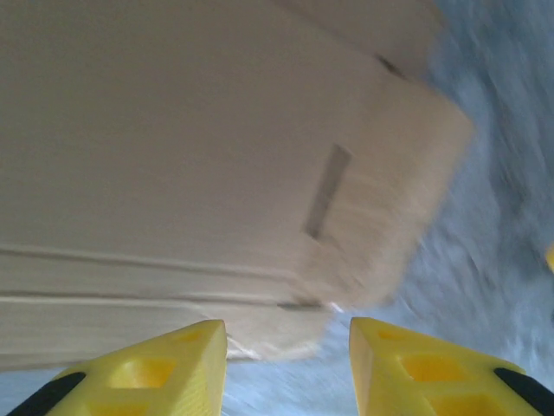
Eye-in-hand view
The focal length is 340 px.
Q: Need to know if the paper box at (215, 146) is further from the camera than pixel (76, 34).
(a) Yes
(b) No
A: a
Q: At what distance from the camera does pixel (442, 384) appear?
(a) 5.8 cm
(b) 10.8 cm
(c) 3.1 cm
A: a
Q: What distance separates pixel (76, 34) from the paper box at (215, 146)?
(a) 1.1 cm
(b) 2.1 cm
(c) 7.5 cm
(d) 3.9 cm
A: c
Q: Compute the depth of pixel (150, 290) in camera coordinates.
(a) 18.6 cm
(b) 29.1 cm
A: a
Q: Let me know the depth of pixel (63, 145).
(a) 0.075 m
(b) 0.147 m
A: b
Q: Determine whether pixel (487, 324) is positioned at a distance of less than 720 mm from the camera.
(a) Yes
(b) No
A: a
